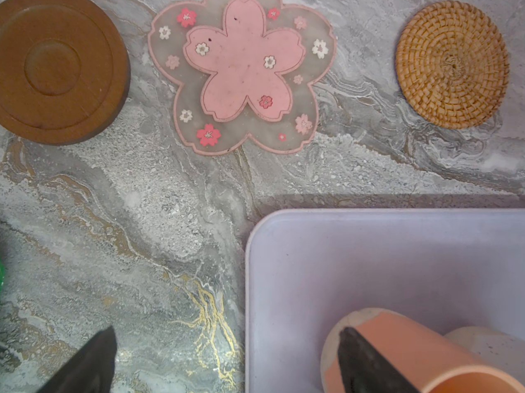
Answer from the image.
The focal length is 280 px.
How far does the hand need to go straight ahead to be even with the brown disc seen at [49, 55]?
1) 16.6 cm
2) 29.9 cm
1
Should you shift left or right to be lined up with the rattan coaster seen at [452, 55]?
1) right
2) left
1
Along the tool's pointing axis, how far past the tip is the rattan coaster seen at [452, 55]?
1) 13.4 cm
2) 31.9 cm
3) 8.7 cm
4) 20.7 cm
4
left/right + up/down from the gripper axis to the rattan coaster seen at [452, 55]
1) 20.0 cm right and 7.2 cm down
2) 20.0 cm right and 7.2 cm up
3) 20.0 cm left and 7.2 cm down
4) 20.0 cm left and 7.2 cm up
2
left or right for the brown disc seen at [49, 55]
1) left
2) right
1
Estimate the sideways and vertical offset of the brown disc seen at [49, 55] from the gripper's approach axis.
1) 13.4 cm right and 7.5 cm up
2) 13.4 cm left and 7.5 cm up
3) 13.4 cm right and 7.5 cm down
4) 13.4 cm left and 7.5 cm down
2
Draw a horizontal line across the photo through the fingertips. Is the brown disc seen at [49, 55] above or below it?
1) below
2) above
2
